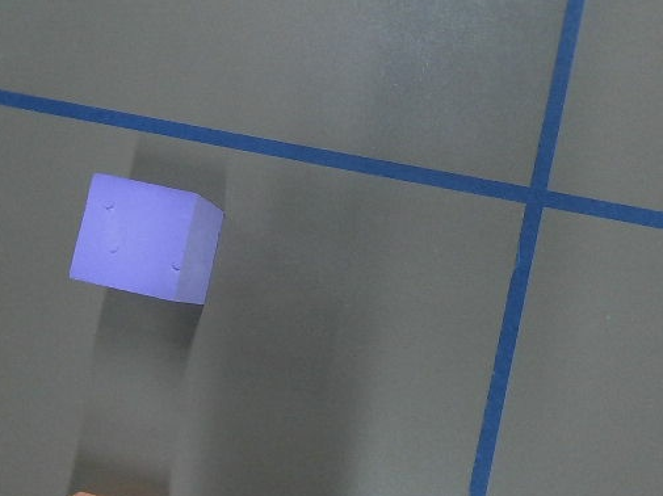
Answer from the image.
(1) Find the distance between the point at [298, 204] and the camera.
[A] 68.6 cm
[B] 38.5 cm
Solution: B
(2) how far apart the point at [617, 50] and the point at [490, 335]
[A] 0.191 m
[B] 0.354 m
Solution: A
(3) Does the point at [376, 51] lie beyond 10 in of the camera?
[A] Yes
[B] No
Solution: A
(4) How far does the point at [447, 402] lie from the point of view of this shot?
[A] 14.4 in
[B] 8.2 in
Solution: A
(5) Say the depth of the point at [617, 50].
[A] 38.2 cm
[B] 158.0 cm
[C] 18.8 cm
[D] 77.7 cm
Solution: A
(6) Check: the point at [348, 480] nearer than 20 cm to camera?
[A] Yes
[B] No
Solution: B
